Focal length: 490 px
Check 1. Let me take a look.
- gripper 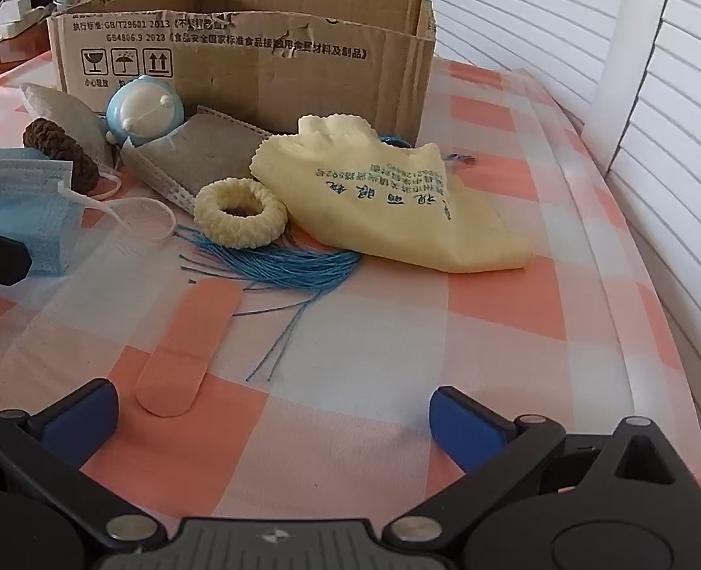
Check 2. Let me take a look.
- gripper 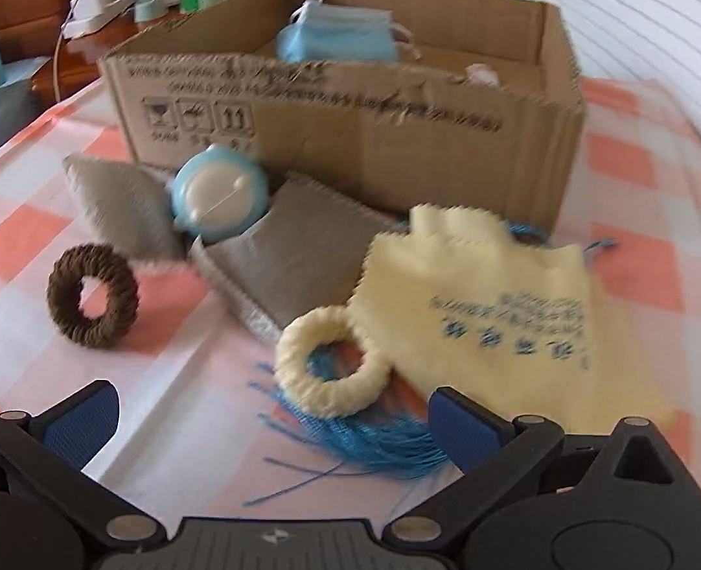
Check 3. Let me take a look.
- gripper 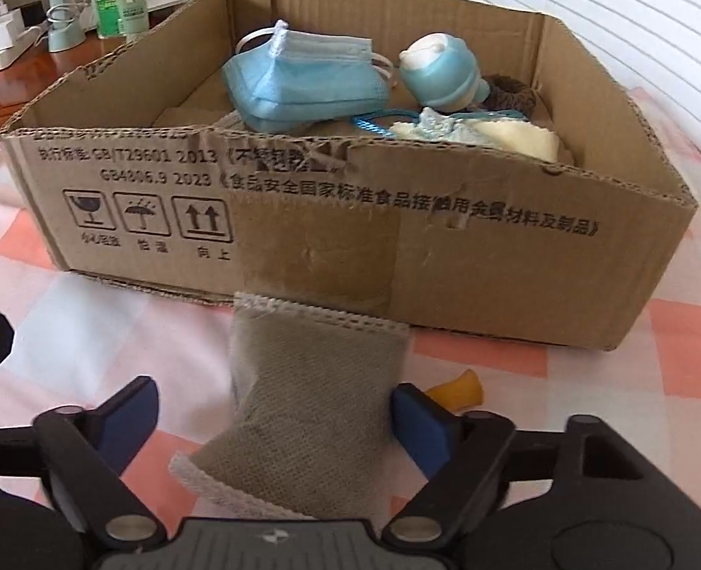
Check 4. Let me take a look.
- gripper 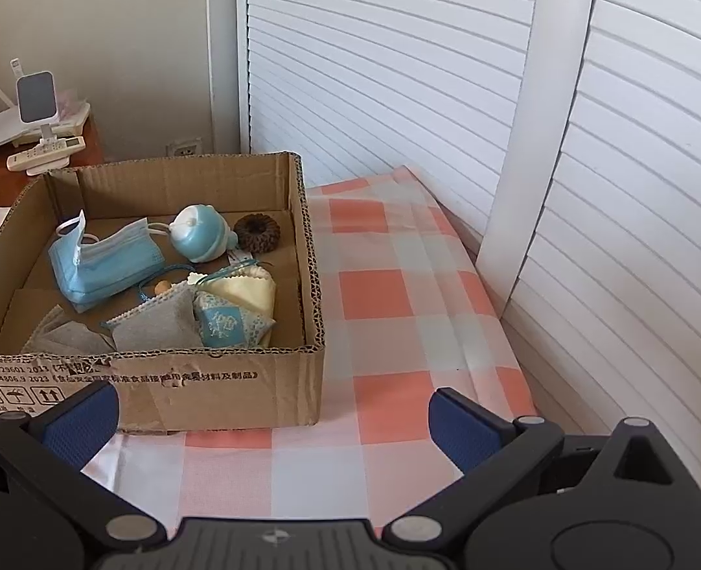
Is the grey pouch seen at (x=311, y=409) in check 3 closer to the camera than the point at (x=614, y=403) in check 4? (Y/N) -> Y
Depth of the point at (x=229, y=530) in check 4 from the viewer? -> around 60 millimeters
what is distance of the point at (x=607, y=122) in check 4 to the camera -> around 291 millimeters
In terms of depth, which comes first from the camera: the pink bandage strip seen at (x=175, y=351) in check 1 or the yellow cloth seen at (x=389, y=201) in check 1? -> the pink bandage strip
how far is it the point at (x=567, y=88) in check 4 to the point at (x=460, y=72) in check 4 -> around 161 millimeters
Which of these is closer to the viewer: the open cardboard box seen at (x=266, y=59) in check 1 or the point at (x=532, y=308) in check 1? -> the point at (x=532, y=308) in check 1
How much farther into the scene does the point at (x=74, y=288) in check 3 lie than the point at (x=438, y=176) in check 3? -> around 60 millimeters
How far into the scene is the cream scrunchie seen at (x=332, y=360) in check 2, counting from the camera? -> around 177 millimeters
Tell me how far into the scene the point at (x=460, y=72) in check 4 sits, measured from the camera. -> around 443 millimeters
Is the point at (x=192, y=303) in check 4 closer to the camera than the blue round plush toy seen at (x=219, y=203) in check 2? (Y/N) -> N
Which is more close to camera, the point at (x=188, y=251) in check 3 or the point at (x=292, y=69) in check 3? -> the point at (x=188, y=251) in check 3
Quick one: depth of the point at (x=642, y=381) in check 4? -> around 316 millimeters
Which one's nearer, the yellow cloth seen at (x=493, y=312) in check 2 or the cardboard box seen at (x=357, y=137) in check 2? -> the yellow cloth
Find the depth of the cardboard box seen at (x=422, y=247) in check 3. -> around 150 millimeters
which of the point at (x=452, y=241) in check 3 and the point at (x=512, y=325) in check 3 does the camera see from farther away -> the point at (x=512, y=325) in check 3
